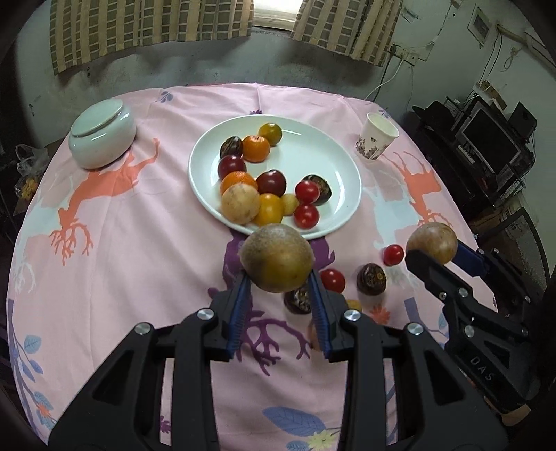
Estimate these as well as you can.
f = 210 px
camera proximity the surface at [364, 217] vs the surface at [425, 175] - The surface at [364, 217].
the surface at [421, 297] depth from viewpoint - 25.5 cm.
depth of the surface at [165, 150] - 30.2 cm.
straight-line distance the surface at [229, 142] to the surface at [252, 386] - 31.4 cm.
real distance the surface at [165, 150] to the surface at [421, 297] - 46.5 cm.
